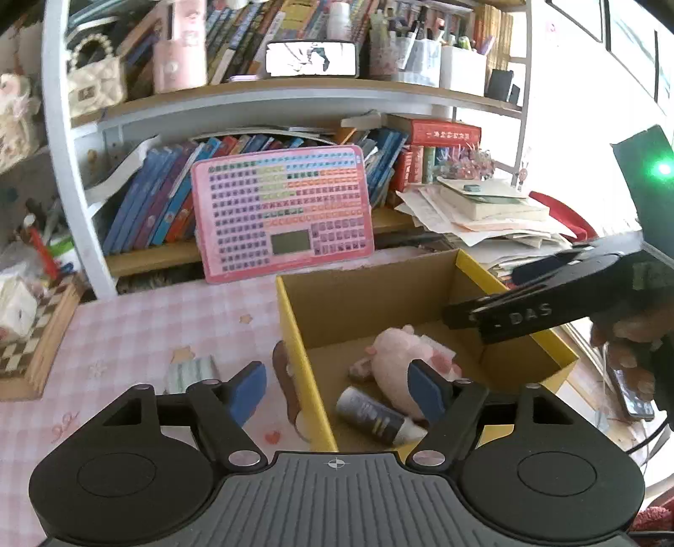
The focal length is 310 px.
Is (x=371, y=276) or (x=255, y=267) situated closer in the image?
(x=371, y=276)

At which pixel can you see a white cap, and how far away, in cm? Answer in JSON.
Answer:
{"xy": [411, 433], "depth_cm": 27.3}

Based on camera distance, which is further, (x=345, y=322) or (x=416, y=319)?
(x=416, y=319)

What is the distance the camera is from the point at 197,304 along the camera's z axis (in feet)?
1.581

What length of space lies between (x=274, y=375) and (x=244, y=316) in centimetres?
12.7

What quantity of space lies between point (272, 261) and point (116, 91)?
41.4 centimetres

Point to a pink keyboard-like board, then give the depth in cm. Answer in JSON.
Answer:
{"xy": [282, 210], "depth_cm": 54.1}

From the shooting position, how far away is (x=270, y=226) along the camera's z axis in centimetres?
53.9

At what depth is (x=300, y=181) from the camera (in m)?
0.541

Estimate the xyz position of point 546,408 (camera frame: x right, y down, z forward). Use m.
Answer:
(0.062, 0.035, 0.074)

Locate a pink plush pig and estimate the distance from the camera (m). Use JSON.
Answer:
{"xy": [400, 349], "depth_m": 0.310}

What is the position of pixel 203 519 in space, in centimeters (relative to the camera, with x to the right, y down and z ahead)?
(-2.3, 3.9, 4.0)

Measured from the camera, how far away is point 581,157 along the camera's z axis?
3.605ft

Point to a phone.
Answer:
(632, 395)

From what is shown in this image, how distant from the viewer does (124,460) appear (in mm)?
50

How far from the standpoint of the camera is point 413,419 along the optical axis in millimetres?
290

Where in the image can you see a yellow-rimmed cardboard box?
(295, 319)

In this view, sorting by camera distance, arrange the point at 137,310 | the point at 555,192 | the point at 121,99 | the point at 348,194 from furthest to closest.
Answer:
1. the point at 555,192
2. the point at 348,194
3. the point at 137,310
4. the point at 121,99

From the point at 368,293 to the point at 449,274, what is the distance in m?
0.117

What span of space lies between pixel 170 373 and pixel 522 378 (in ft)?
1.209

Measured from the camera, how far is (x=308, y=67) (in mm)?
430

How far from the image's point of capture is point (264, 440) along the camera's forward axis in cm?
29.7

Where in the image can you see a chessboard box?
(29, 336)
